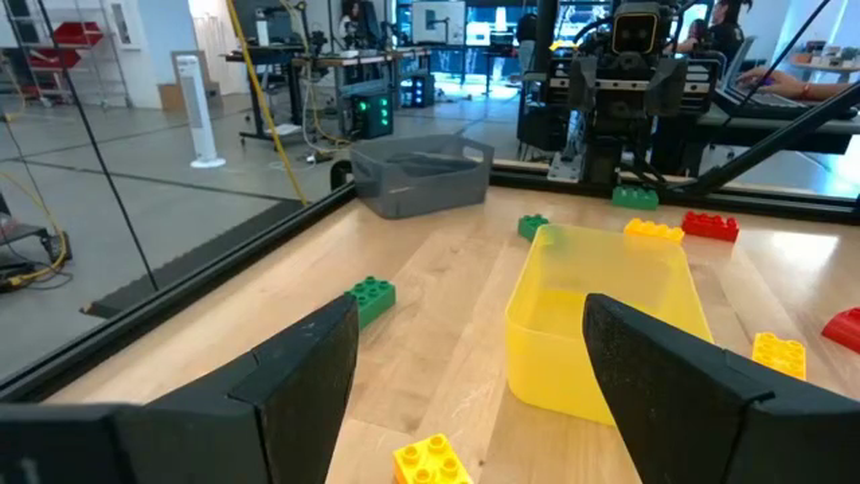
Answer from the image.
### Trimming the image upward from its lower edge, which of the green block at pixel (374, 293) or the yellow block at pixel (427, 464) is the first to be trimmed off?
The yellow block

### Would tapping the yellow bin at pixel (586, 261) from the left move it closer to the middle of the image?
No

